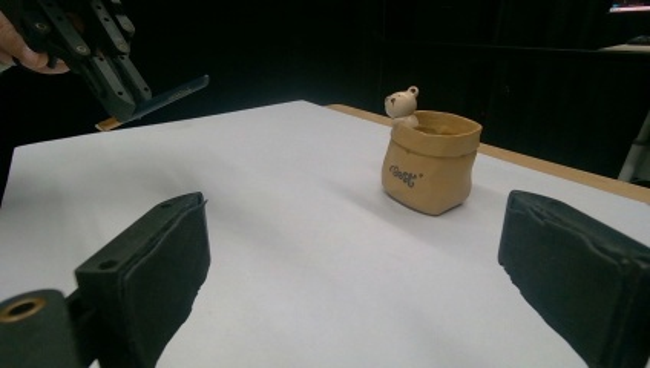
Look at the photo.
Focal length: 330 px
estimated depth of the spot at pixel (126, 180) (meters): 0.38
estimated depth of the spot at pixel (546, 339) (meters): 0.19
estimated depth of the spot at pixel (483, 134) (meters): 1.53
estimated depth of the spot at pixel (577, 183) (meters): 0.37
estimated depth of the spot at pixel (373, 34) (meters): 1.49
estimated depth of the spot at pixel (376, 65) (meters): 1.56
